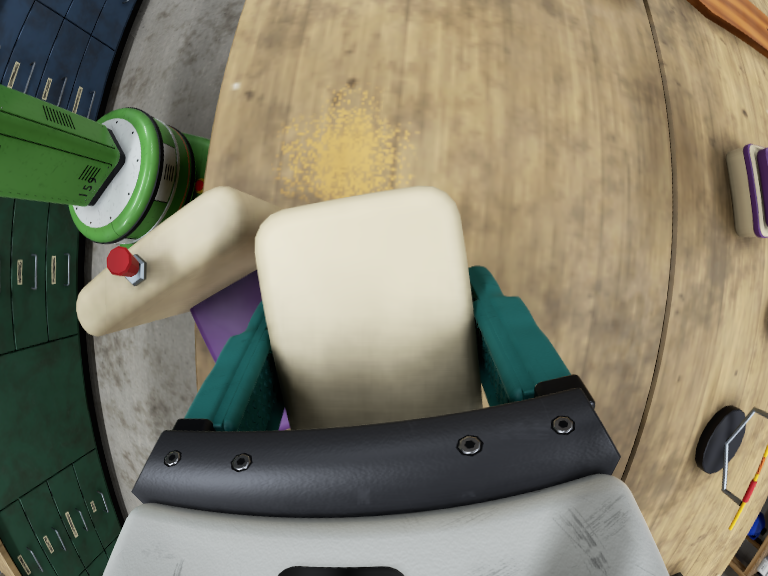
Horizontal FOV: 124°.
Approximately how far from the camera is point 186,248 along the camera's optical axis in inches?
6.46

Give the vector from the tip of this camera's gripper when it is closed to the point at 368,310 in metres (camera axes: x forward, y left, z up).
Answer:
(-0.041, 0.001, 0.002)

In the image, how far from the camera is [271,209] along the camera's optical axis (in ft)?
0.698

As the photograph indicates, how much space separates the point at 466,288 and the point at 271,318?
0.065 meters

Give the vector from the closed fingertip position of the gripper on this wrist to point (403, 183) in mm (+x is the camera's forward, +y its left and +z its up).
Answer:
(149, -21, 101)

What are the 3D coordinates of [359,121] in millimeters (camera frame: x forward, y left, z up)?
(300, 22, 152)

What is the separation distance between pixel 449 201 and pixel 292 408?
0.291ft

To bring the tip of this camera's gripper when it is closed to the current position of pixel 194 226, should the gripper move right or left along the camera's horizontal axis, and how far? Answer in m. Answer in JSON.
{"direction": "left", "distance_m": 0.094}

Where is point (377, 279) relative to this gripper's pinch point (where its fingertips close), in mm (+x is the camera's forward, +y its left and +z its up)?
(-42, -1, 12)

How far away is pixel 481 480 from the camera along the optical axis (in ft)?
0.163

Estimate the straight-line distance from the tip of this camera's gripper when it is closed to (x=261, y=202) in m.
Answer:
0.104

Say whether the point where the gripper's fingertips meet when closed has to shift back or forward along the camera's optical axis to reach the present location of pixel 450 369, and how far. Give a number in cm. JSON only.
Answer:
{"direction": "back", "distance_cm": 4.0}

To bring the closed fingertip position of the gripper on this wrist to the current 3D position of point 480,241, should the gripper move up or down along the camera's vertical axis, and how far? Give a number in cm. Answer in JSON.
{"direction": "up", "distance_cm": 5.1}

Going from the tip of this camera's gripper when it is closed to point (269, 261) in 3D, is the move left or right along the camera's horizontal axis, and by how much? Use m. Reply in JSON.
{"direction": "left", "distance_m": 0.034}

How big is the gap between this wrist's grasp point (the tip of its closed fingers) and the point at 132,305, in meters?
0.145

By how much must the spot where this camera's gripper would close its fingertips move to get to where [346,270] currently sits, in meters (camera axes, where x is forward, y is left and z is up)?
(-0.041, 0.008, 0.015)

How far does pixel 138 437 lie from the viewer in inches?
52.40

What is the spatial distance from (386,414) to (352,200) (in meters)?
0.072

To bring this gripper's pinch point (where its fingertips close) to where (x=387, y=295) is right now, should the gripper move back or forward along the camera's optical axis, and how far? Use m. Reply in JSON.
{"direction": "back", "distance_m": 0.041}

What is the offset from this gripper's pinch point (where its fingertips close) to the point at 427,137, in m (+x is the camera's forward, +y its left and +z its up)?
(0.145, -0.043, 0.145)
